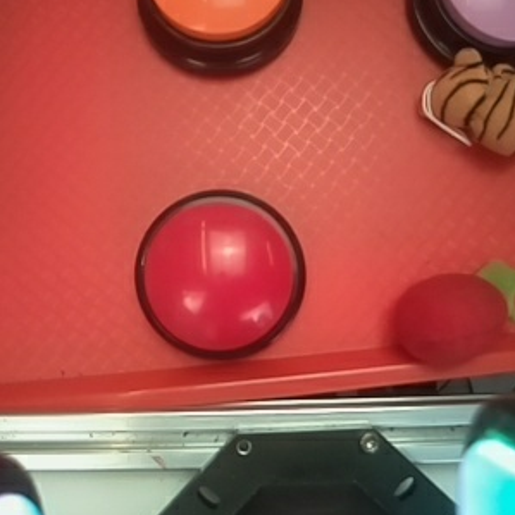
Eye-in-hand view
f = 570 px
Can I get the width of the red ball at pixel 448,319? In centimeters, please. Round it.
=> ~6 centimeters
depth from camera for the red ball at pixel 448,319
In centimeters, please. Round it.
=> ~27 centimeters
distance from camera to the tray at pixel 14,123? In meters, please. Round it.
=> ~0.31 meters
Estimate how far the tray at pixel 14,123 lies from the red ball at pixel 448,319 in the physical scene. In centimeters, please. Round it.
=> ~25 centimeters
